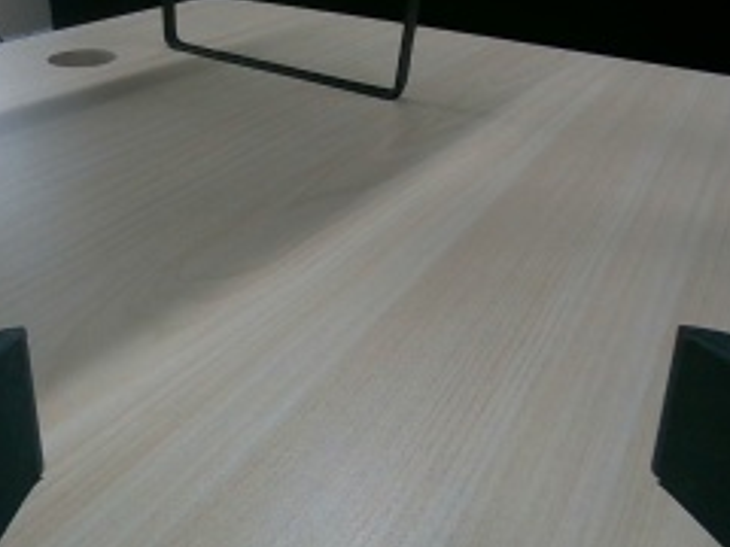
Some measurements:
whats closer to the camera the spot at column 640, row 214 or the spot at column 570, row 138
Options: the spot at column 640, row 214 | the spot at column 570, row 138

the spot at column 640, row 214

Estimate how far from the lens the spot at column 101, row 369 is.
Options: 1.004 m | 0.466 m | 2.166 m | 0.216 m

0.216 m

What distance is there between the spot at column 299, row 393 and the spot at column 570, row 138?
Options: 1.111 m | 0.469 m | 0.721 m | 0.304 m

0.304 m

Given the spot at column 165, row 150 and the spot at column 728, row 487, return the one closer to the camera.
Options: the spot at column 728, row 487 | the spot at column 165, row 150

the spot at column 728, row 487

